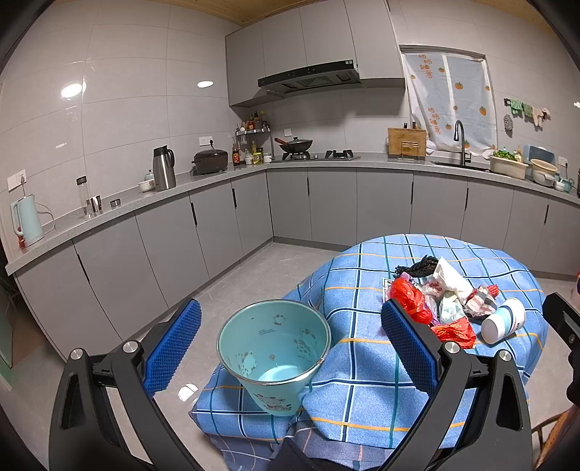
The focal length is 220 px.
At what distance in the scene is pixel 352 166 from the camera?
1551 millimetres

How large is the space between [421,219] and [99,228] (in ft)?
6.606

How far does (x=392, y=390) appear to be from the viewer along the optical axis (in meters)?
0.259

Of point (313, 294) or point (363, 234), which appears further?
point (363, 234)

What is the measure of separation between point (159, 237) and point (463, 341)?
4.472 feet

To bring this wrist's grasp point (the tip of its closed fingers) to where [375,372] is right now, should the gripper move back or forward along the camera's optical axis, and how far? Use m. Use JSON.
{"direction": "forward", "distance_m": 0.161}

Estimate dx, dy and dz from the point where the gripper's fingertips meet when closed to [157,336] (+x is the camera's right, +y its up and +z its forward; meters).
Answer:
(-0.056, -0.007, -0.054)

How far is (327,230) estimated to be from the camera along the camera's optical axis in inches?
74.71

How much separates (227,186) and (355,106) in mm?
1440

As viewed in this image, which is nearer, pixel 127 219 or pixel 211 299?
pixel 127 219

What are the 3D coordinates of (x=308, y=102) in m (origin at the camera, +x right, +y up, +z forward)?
(0.187, 1.425, 2.037)

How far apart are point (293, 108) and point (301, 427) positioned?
2535mm

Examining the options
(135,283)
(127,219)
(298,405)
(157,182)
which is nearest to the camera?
(298,405)

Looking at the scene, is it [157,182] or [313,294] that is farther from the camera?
[157,182]

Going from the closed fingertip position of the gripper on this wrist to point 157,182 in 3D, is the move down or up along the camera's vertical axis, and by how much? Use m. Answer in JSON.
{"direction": "up", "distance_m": 0.365}

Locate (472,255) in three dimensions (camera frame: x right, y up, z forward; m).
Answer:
(0.559, -0.055, 0.518)

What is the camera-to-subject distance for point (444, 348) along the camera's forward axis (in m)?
0.064

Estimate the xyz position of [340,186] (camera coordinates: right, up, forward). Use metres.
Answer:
(0.388, 0.404, 1.677)

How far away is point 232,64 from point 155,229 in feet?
6.583

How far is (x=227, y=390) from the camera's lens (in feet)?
1.529

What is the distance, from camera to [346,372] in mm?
321

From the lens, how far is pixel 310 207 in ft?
6.188

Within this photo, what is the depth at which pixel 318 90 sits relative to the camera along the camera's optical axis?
6.335 feet

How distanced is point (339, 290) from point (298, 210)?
1516 millimetres

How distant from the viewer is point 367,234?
1.724m

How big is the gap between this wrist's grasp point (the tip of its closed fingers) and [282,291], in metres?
1.422

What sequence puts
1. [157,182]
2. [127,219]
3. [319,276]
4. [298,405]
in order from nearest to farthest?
1. [298,405]
2. [319,276]
3. [127,219]
4. [157,182]
